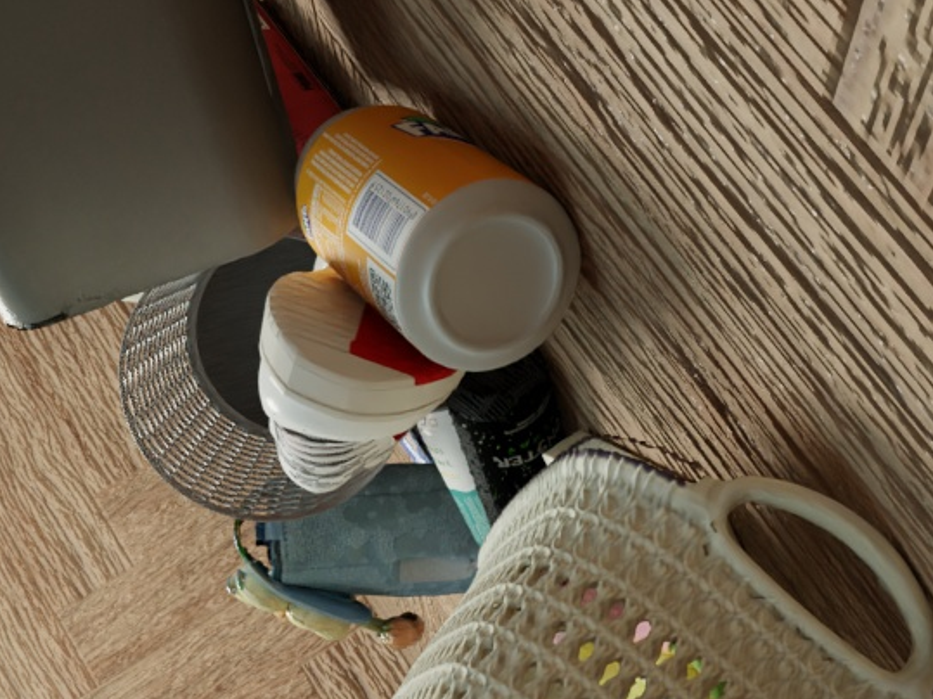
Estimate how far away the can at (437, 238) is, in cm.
66.2
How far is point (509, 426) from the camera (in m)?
0.79
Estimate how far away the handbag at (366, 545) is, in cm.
100.9
